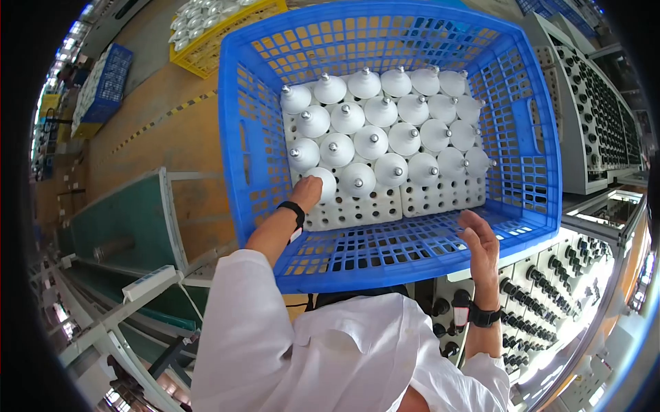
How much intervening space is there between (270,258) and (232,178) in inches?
6.85

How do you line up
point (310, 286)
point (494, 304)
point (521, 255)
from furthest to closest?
point (521, 255) → point (310, 286) → point (494, 304)

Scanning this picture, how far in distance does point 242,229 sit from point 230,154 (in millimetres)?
154

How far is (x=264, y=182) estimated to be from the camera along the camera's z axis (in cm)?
51.3

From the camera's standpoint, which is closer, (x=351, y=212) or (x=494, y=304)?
(x=494, y=304)

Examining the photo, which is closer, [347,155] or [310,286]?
[310,286]

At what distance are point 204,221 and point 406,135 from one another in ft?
5.010

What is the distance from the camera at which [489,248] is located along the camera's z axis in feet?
0.949

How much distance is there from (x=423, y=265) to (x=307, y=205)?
30.1 cm

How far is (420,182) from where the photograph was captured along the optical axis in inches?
28.22

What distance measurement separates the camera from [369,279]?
401 mm

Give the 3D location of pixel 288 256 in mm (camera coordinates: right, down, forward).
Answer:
(-151, 143, 577)

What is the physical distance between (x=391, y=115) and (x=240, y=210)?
0.572 meters

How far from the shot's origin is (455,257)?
1.309 feet

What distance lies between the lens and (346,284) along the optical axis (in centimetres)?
39.9

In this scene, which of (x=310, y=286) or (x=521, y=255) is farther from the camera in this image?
(x=521, y=255)

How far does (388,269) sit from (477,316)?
21.1 centimetres

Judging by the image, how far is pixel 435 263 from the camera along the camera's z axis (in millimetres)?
396

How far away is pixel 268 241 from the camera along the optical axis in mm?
360

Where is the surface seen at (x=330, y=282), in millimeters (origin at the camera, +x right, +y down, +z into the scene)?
(-24, 157, 412)

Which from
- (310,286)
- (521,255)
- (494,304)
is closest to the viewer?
(494,304)

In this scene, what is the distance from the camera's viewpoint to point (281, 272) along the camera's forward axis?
19.09 inches

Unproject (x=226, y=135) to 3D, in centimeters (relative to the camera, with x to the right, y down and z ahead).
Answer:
(-23.1, -14.2, 36.3)
